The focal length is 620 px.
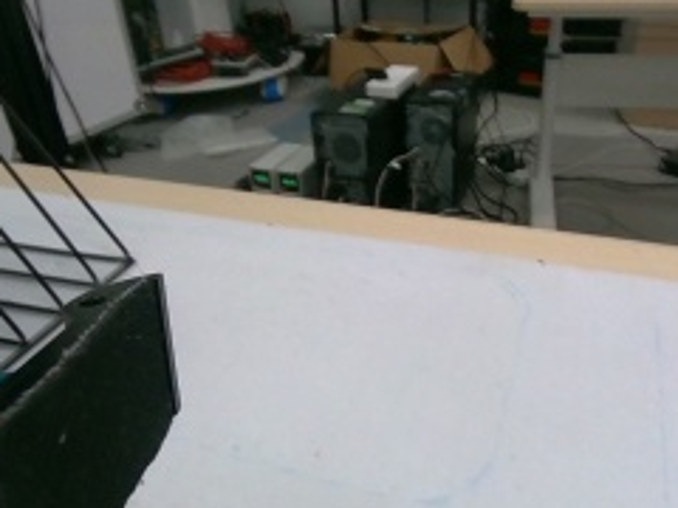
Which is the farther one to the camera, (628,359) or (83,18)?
(83,18)

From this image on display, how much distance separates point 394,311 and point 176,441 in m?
0.140

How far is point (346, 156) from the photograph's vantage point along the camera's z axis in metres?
1.648

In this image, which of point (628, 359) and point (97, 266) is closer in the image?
point (628, 359)

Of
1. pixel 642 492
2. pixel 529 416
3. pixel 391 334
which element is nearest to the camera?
pixel 642 492

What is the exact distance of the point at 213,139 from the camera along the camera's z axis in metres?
2.546

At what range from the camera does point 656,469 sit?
0.817ft

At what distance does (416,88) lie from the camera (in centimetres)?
177.6

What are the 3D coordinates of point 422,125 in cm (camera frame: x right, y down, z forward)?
(23.7, -36.0, 172.4)

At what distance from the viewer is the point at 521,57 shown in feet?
8.745

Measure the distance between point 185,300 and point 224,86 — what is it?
2.534 metres

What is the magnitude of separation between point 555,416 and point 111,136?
8.674 feet

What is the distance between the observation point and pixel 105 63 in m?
2.329

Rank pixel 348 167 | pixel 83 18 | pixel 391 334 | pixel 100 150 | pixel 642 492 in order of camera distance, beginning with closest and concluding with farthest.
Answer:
pixel 642 492 < pixel 391 334 < pixel 348 167 < pixel 83 18 < pixel 100 150

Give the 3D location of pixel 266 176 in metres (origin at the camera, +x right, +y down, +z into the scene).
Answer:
(-0.211, -0.231, 1.874)

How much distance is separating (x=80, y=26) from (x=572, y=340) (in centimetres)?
229.1

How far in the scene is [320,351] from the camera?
33.8cm

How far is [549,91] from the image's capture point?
1.701 meters

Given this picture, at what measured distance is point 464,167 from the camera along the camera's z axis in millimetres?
1844

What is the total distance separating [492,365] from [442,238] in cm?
16.9

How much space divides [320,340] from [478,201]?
1631mm

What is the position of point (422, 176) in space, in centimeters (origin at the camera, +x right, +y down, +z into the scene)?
(24.7, -22.7, 180.1)

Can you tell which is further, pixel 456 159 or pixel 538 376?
pixel 456 159
